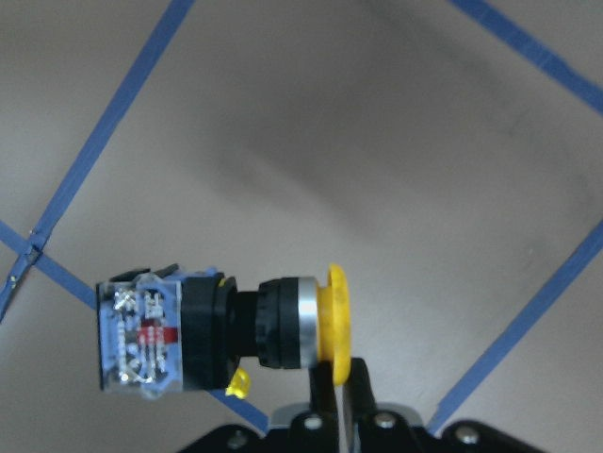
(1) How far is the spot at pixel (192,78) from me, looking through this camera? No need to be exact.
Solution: 22 centimeters
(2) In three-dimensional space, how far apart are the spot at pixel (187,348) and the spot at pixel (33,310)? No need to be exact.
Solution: 17 centimeters
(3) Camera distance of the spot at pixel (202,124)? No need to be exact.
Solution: 23 centimeters
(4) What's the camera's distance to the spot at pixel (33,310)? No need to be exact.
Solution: 25 centimeters
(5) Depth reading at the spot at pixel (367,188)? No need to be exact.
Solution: 22 centimeters
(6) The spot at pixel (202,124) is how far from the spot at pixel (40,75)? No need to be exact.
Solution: 9 centimeters
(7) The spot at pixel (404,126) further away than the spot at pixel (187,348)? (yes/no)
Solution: Yes
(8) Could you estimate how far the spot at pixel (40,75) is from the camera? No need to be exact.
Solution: 23 centimeters
